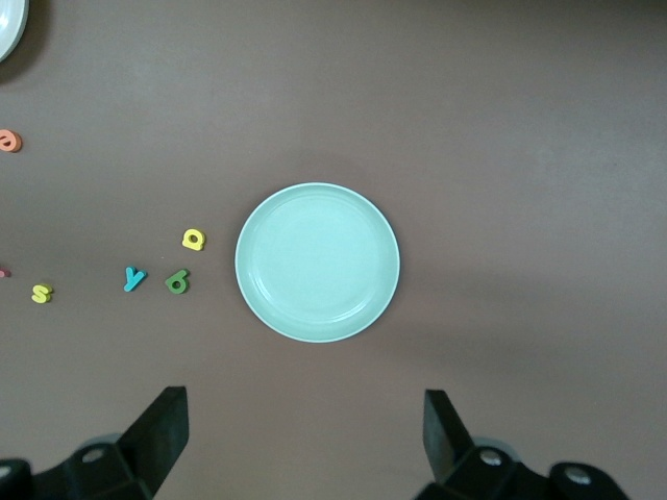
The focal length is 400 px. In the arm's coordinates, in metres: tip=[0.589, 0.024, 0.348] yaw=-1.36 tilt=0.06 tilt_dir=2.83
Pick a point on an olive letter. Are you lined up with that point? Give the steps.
Olive letter: pixel (177, 281)
Spot straight below the gripper: (333, 252)
Offset right in the image: about -0.200 m
Offset up in the image: about -0.037 m
Image right, in the arm's axes = (cos(yaw), sin(yaw)) = (cos(-1.36), sin(-1.36)) = (0.209, -0.978)
Image up, in the arm's axes = (-sin(yaw), cos(yaw)) = (0.978, 0.209)
Move = offset right * image right + offset up * image up = -0.200 * (0.209, -0.978) + (-0.037) * (0.978, 0.209) = (-0.078, 0.188) m
Goal = tip + move = (0.589, 0.024) + (-0.078, 0.188) = (0.511, 0.212) m
Length of the move = sqrt((-0.078)^2 + 0.188^2) = 0.204 m
Lined up (within 0.02 m)? 0.204 >= 0.02, so no
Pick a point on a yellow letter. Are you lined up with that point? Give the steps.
Yellow letter: pixel (193, 239)
Spot straight below the gripper: (333, 252)
Offset right in the image: about -0.177 m
Offset up in the image: about 0.017 m
Image right, in the arm's axes = (cos(yaw), sin(yaw)) = (cos(-1.36), sin(-1.36)) = (0.209, -0.978)
Image up, in the arm's axes = (-sin(yaw), cos(yaw)) = (0.978, 0.209)
Move = offset right * image right + offset up * image up = -0.177 * (0.209, -0.978) + 0.017 * (0.978, 0.209) = (-0.020, 0.177) m
Goal = tip + move = (0.589, 0.024) + (-0.020, 0.177) = (0.569, 0.201) m
Length of the move = sqrt((-0.020)^2 + 0.177^2) = 0.178 m
Lined up (within 0.02 m)? 0.178 >= 0.02, so no
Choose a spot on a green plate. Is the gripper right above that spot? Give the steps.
Green plate: pixel (318, 261)
Spot straight below the gripper: (333, 252)
Offset right in the image: about -0.019 m
Offset up in the image: about -0.012 m
Image right, in the arm's axes = (cos(yaw), sin(yaw)) = (cos(-1.36), sin(-1.36)) = (0.209, -0.978)
Image up, in the arm's axes = (-sin(yaw), cos(yaw)) = (0.978, 0.209)
Move = offset right * image right + offset up * image up = -0.019 * (0.209, -0.978) + (-0.012) * (0.978, 0.209) = (-0.016, 0.016) m
Goal = tip + move = (0.589, 0.024) + (-0.016, 0.016) = (0.573, 0.040) m
Length of the move = sqrt((-0.016)^2 + 0.016^2) = 0.023 m
Lined up (within 0.02 m)? 0.023 >= 0.02, so no
